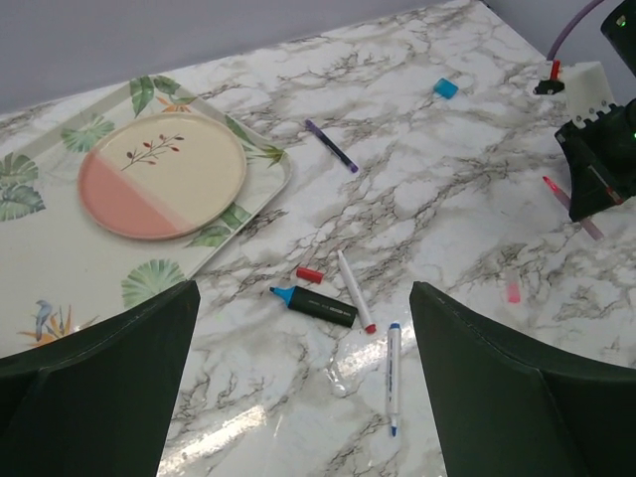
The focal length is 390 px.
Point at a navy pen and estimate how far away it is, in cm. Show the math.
Location: (303, 300)
Edges: (270, 289), (354, 319)
Apparent span = √((354 − 270)² + (319 − 289)²) = 89 px
Physical span ≈ 9.9 cm
Depth = focal length × physical span / apparent span = 390 × 9.9 / 89 = 43.4 cm
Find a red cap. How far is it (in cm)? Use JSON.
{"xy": [305, 273], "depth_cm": 45.0}
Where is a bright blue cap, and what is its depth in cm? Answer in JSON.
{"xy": [444, 88], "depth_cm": 62.0}
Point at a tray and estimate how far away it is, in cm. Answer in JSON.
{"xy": [72, 273], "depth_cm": 43.6}
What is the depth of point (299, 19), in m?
0.66
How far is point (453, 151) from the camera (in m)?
0.56
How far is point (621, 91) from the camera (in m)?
0.64
